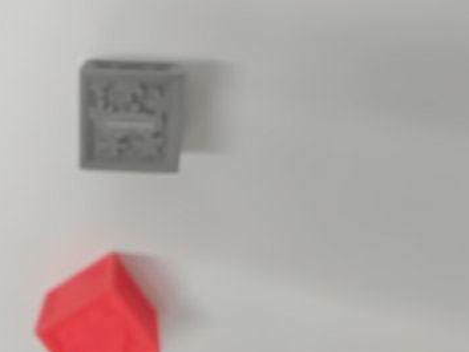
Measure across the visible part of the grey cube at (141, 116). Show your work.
True size ≈ 5.3 cm
Edge pixels: (81, 113), (180, 118)
Apparent size = √((180 − 81)² + (118 − 113)²) = 99 px
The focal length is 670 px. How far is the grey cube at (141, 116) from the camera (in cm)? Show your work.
Depth = focal length × true size ÷ apparent size = 670 × 5.3 ÷ 99 = 35.9 cm
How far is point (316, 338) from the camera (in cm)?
45.0
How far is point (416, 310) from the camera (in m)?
0.443
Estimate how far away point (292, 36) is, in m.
0.394
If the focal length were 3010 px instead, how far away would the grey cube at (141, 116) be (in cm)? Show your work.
Depth = focal length × true size ÷ apparent size = 3010 × 5.3 ÷ 99 = 161.1 cm
